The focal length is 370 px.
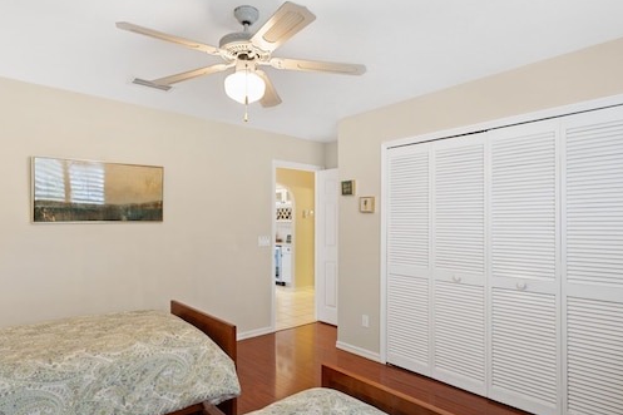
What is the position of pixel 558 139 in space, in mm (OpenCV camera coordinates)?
(1669, -451, 2651)

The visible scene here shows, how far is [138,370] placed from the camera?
2.02 metres

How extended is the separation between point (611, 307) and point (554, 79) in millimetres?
1546

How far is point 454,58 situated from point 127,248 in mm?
3177

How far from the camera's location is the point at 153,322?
2.53 meters

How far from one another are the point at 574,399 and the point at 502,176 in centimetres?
159

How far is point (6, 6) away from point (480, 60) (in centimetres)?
291

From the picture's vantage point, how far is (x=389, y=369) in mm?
3472

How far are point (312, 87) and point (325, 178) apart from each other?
6.71 feet

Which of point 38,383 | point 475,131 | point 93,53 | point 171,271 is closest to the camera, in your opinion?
point 38,383

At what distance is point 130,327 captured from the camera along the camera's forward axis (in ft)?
7.88

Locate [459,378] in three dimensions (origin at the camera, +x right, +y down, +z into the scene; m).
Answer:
(1.22, 1.41, 3.06)

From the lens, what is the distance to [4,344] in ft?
6.79

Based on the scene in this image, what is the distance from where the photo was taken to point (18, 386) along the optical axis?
169 centimetres

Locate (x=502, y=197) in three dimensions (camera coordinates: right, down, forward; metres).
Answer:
(1.43, -0.07, 2.91)

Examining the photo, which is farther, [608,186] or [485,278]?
[485,278]

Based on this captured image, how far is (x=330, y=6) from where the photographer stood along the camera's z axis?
2058 millimetres

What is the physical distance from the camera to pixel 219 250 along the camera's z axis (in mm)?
4143

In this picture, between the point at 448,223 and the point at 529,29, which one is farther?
the point at 448,223

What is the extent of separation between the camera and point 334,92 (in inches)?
132

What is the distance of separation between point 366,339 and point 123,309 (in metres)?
2.40

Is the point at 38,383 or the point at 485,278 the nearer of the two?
the point at 38,383

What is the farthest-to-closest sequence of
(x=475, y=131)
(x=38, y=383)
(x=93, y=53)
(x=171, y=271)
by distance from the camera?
(x=171, y=271) → (x=475, y=131) → (x=93, y=53) → (x=38, y=383)
